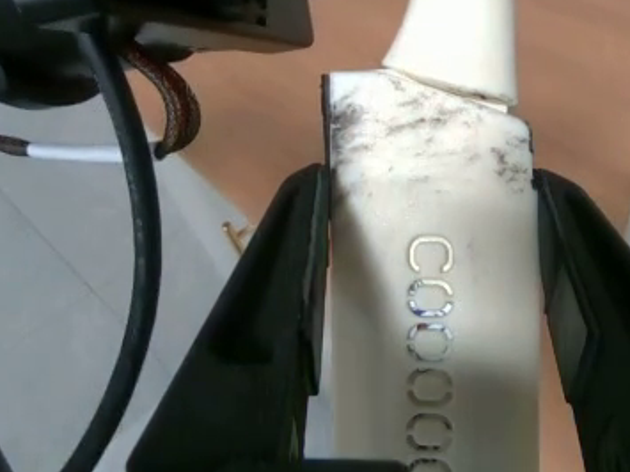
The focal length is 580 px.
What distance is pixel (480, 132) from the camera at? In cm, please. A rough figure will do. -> 13 cm
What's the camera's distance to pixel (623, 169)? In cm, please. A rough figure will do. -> 50 cm
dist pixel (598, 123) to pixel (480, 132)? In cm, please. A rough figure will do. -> 51 cm
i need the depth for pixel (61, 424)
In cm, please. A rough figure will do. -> 127 cm
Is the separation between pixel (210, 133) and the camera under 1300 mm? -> yep
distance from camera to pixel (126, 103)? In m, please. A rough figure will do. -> 0.16 m
